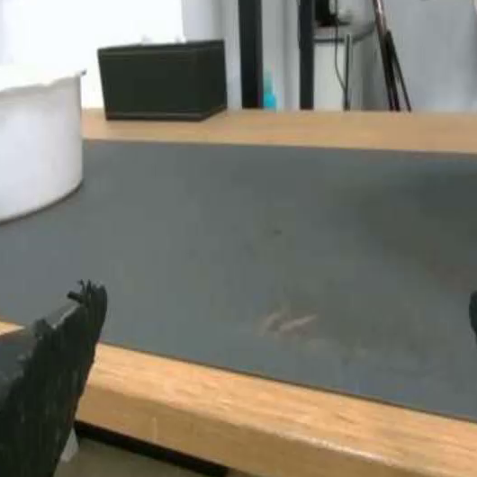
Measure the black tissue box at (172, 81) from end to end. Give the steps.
Real span ~ 22.6 cm
Edges: (101, 86), (225, 79)
Apparent span = sqrt((225 - 101)**2 + (86 - 79)**2) = 124 px
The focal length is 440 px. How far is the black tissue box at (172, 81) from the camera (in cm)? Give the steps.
Depth = focal length * real span / apparent span = 440 * 22.6 / 124 = 80.2 cm
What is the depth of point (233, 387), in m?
0.230
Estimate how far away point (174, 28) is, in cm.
85.7
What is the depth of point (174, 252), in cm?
34.7
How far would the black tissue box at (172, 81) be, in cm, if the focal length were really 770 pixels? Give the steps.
Depth = focal length * real span / apparent span = 770 * 22.6 / 124 = 140.3 cm
